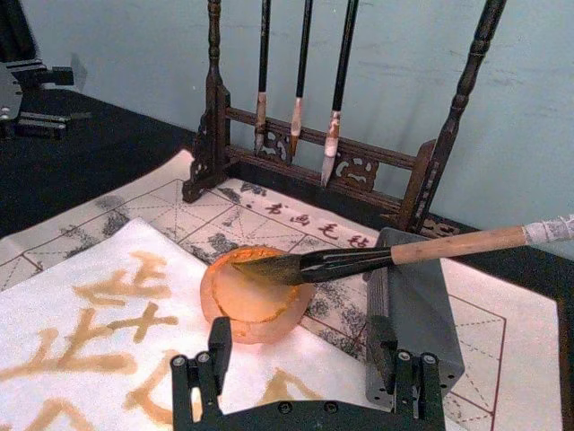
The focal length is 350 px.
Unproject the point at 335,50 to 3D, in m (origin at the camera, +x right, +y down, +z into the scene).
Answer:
(0.063, -0.204, 0.434)

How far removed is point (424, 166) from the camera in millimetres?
317

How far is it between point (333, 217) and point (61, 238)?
11.61 inches

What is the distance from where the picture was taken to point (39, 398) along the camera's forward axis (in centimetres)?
22.9

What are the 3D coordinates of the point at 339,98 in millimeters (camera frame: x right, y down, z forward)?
(50, -107, 321)

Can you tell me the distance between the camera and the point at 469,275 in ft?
1.158

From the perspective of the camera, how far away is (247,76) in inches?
20.46

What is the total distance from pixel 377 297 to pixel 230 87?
0.409 m

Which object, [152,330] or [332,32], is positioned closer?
[152,330]

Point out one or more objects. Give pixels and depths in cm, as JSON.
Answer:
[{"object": "inkstone", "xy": [256, 301], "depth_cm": 29.1}, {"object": "brush", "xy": [359, 260], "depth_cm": 25.9}]

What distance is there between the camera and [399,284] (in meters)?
0.247

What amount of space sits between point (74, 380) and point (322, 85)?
0.411 m

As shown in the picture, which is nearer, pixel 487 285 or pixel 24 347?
pixel 24 347

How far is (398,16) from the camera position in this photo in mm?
381

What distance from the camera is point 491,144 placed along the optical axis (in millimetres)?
388

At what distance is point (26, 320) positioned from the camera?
275 millimetres

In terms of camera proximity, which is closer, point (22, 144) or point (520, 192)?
point (520, 192)

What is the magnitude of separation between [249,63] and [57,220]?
1.065ft
